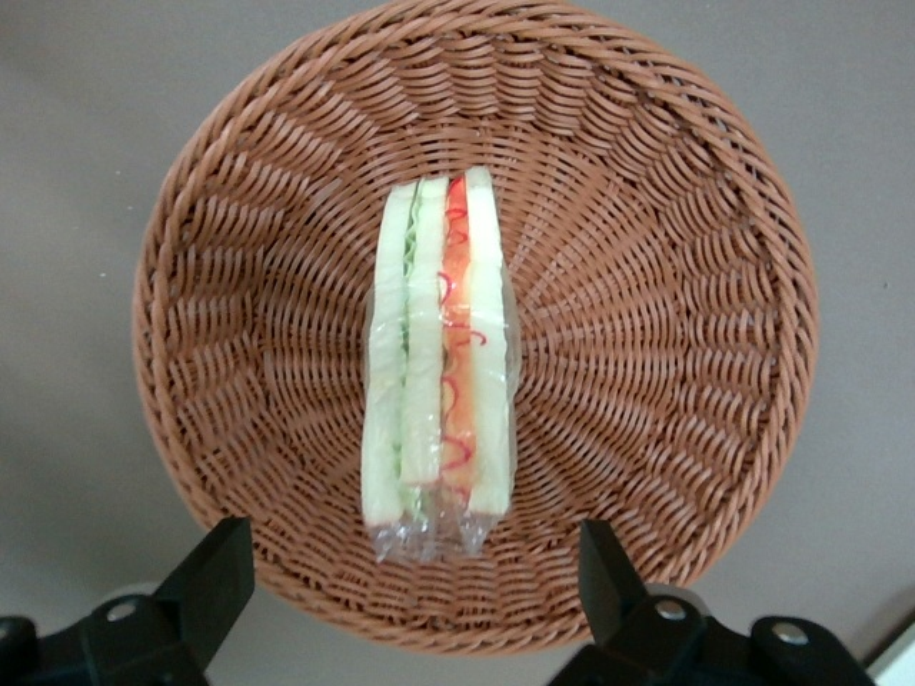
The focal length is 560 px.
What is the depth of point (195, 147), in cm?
21.9
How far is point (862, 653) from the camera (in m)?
0.334
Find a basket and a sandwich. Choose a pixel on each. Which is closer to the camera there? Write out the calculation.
Basket: at (685, 286), depth ≈ 27.0 cm
Sandwich: at (436, 356), depth ≈ 19.2 cm
Compare the depths: 19.2 < 27.0
Closer to the camera: sandwich
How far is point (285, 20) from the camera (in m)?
0.258
